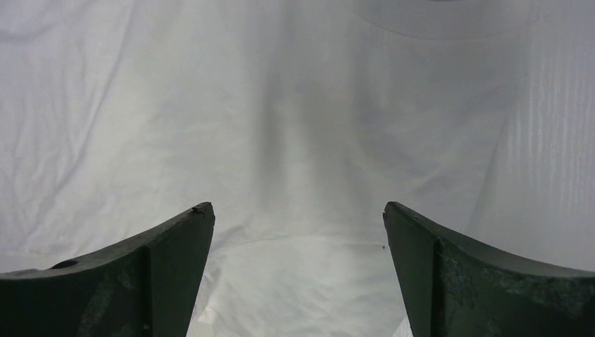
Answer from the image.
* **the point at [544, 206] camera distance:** 16.7 cm.
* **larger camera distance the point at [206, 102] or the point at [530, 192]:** The point at [206, 102].
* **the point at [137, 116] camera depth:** 24.3 cm.
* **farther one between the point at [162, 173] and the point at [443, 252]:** The point at [162, 173].
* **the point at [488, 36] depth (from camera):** 15.3 cm.
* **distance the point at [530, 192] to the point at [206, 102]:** 21.5 cm.
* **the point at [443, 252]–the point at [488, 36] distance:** 12.9 cm.
